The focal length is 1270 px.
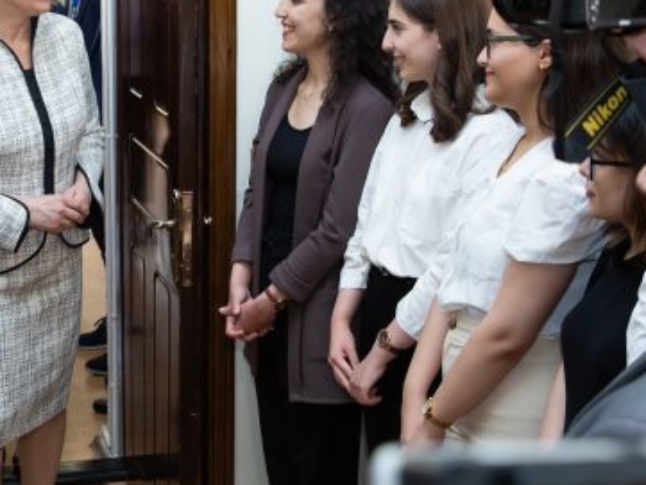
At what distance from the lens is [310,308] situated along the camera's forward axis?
3003 millimetres

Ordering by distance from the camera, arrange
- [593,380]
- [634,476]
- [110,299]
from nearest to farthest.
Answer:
[634,476]
[593,380]
[110,299]

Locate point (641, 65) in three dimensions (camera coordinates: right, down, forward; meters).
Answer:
(0.51, -0.29, 2.15)

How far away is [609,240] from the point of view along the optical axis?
2.19 m

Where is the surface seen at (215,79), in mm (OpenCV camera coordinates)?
(-266, -405, 3145)

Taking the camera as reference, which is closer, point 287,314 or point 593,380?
point 593,380

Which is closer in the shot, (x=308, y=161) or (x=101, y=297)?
(x=308, y=161)

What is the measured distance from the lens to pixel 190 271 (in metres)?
3.18

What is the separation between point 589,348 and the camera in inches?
83.3

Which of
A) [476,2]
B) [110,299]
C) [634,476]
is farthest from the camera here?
[110,299]

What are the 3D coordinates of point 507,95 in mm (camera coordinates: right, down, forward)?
(339, -276, 2453)

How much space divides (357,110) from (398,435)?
77cm

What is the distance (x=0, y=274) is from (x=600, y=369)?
147 cm

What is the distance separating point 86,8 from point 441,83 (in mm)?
2359

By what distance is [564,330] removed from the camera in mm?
2202

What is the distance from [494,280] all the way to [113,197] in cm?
194

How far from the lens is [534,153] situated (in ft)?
7.71

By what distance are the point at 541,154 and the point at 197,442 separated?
138 cm

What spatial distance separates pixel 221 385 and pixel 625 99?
1.73 meters

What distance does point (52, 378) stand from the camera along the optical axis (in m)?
3.12

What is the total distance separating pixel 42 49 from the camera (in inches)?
121

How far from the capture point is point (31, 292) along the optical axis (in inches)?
119

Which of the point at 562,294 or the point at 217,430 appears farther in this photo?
the point at 217,430
